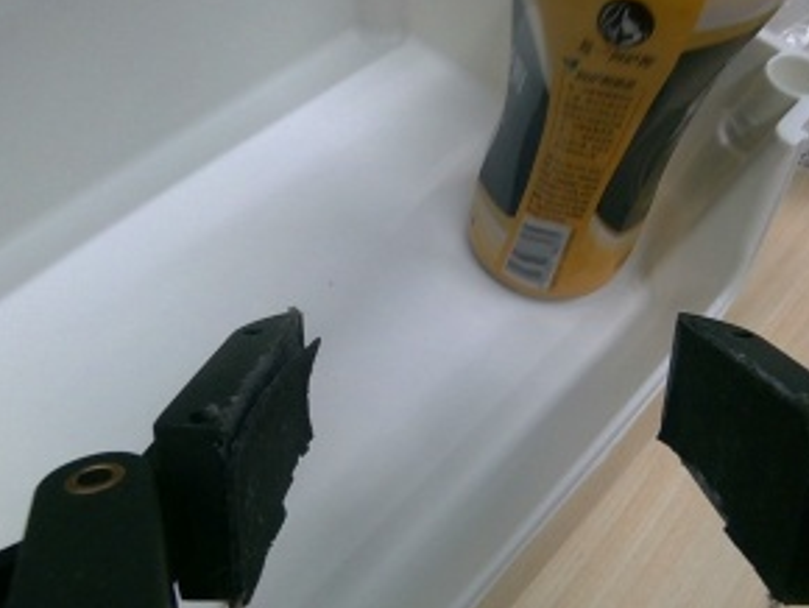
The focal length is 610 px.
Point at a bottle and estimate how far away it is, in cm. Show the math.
Pixel: (598, 138)
Endpoints: (512, 51), (674, 151)
Apparent size = sqrt((674 - 512)^2 + (151 - 51)^2) = 190 px
Actual size: about 5.0 cm
Depth = focal length * actual size / apparent size = 610 * 5.0 / 190 = 16.1 cm
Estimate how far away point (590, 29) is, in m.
0.12
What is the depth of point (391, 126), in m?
0.26
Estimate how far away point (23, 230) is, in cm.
21.9
